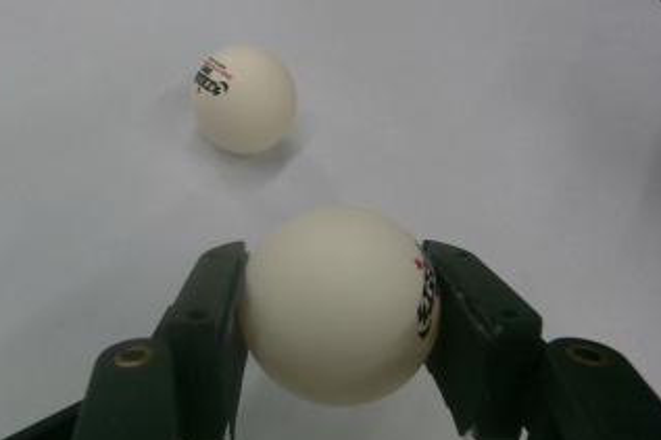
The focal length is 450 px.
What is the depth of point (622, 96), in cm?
26.8
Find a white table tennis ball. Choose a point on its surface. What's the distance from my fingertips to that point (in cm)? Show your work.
Where the fingertips would meet: pixel (328, 280), depth: about 11.4 cm
White table tennis ball: pixel (340, 305), depth: about 6.7 cm
Ahead = object depth - fingertip depth = 6.7 - 11.4 = -4.7 cm
Right of the fingertips: about -0.2 cm
Down from the fingertips: about 0.1 cm
Total distance = sqrt(ahead^2 + right^2 + down^2) = sqrt((-4.7)^2 + (-0.2)^2 + 0.1^2) = 4.7 cm
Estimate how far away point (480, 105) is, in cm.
23.5
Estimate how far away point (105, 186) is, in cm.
16.6
